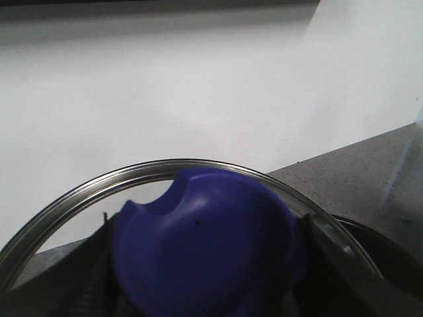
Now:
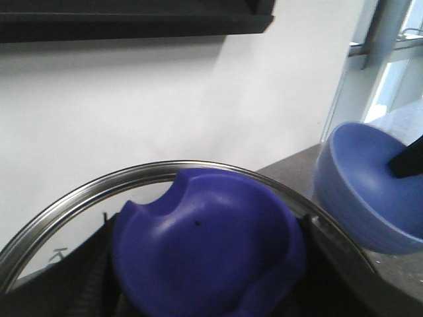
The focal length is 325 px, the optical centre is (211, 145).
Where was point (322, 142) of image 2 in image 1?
[418, 121]
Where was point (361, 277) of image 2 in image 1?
on the gripper
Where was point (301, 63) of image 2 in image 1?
[404, 29]
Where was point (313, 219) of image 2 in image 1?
on the gripper
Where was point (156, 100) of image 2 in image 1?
[244, 69]
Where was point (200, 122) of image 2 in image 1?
[286, 93]
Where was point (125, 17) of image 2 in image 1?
out of view
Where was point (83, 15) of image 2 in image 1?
out of view
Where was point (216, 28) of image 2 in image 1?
out of view
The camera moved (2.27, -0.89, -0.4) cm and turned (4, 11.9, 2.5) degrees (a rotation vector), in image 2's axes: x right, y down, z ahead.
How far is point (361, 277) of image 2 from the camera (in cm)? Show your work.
Same point in image 1: it moves with the camera, so can't triangulate
Estimated depth ≈ 7.2 cm
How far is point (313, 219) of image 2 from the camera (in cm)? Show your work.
Same point in image 1: it moves with the camera, so can't triangulate
Estimated depth ≈ 10.1 cm
